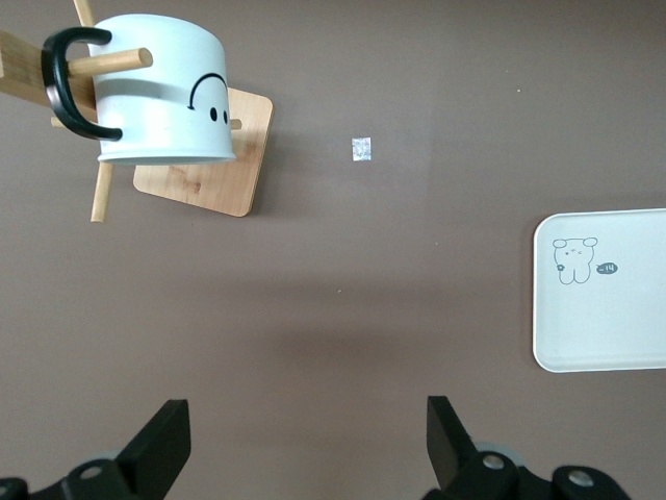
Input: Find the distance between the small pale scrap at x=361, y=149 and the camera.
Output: About 53.4 cm
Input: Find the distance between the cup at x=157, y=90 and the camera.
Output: About 25.3 cm
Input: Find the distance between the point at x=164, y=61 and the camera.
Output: About 25.2 cm
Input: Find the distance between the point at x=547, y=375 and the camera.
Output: About 56.1 cm
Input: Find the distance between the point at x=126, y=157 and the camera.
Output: About 25.9 cm
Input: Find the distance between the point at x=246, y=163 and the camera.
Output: About 53.1 cm
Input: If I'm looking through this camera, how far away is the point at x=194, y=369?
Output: About 57.5 cm
